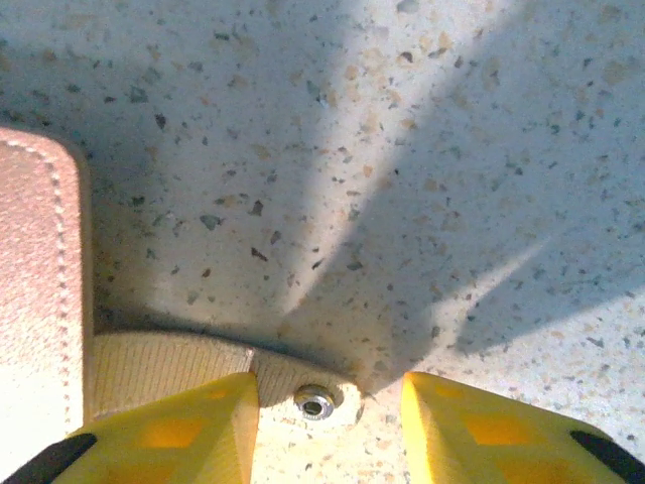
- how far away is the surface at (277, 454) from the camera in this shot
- 4.1 in
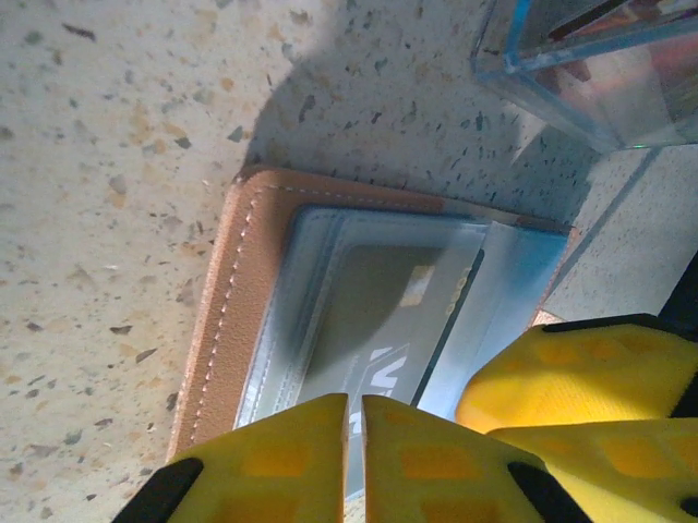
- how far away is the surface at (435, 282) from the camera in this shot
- 4.3 in
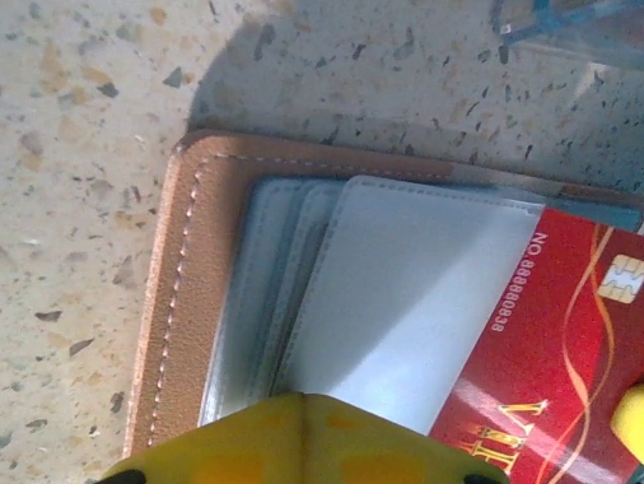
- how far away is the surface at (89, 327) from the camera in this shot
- 2.8 in
